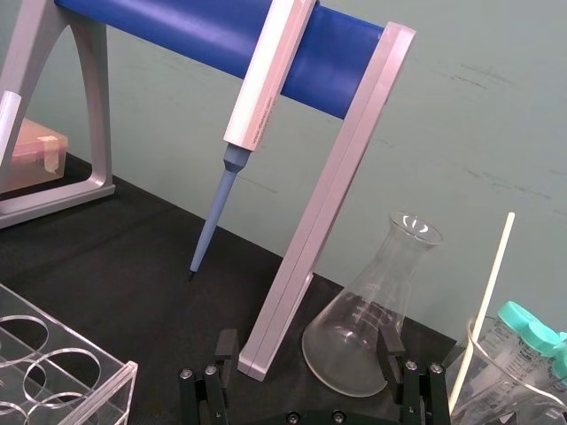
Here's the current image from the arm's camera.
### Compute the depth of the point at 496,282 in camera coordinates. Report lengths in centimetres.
61 centimetres from the camera.

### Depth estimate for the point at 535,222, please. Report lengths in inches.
22 inches or so.

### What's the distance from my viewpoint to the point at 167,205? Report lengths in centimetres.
47 centimetres, roughly.

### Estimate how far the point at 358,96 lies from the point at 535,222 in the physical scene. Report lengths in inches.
I'd say 19 inches.

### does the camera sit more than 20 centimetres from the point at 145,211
yes

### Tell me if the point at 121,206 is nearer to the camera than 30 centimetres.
no

